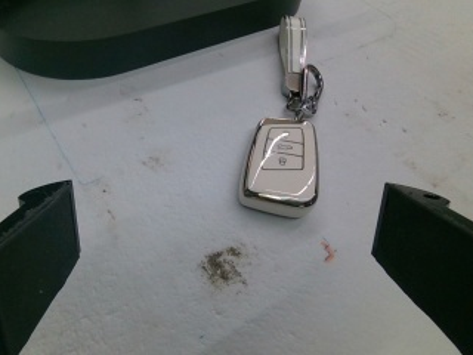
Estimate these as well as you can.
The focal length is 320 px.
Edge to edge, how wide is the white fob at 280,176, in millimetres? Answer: approximately 40mm
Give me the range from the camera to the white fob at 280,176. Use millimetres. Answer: approximately 174mm
